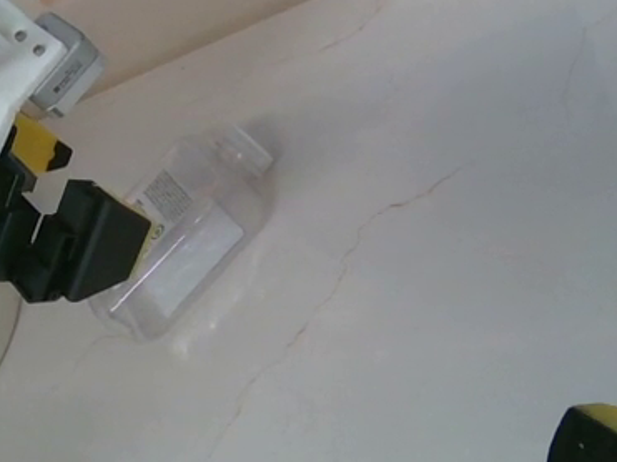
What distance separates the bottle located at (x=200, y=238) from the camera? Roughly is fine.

Around 47 cm

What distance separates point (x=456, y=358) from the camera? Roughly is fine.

Around 35 cm

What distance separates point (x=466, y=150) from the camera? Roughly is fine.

Around 41 cm

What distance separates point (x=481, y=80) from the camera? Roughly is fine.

Around 43 cm

